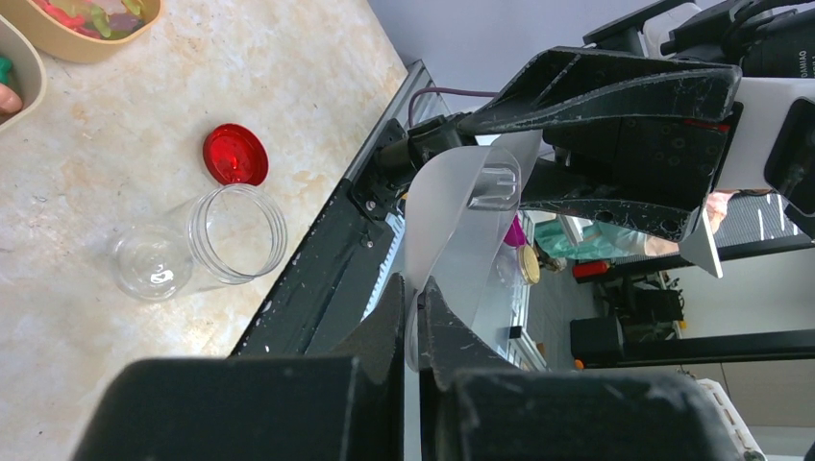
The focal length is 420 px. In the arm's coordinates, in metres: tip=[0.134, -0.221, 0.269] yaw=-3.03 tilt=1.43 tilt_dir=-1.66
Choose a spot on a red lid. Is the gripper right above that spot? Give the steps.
Red lid: pixel (235, 158)
Where the gripper would land: (114, 354)
Gap right in the picture ~ 0.050 m
Gap up in the picture ~ 0.195 m
Picture right, in the arm's axes = (cos(yaw), sin(yaw)) = (cos(-3.03), sin(-3.03)) = (-0.994, -0.111)
Picture up, in the arm's axes = (-sin(yaw), cos(yaw)) = (0.111, -0.994)
Move = gap right * picture right + gap up * picture up = 0.050 * (-0.994, -0.111) + 0.195 * (0.111, -0.994) = (-0.028, -0.199) m
Target = tip + move = (0.134, -0.221) + (-0.028, -0.199) = (0.106, -0.420) m
Distance to move = sqrt((-0.028)**2 + (-0.199)**2) = 0.201 m
Lined up (within 0.02 m)? 0.201 >= 0.02, so no
